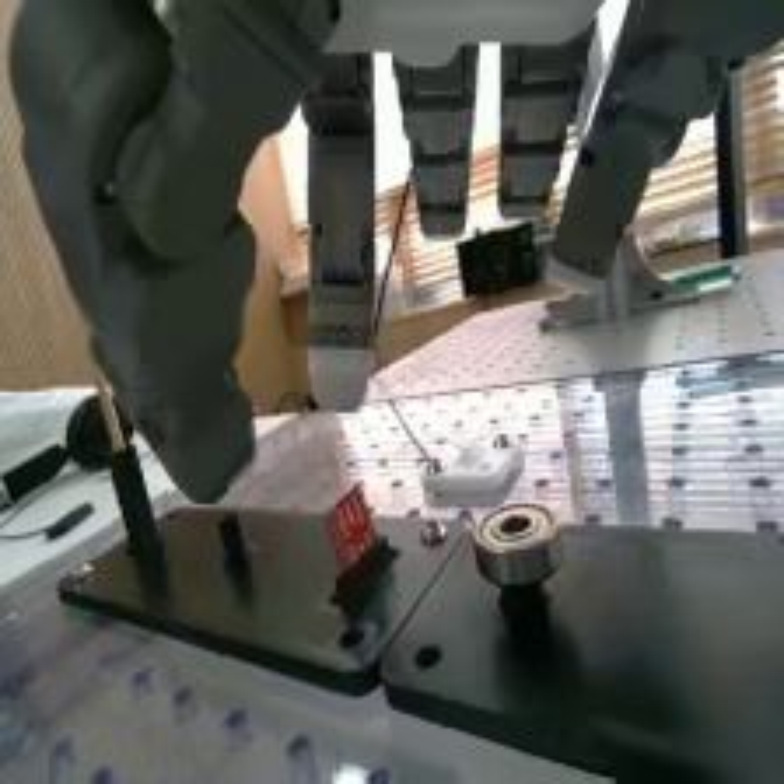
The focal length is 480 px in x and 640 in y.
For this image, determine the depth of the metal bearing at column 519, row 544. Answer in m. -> It's about 0.123 m away.
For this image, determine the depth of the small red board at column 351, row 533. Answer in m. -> It's about 0.165 m away.
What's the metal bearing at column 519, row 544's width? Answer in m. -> Around 0.020 m across.
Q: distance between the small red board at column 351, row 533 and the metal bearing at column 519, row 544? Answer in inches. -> About 2.5 in.
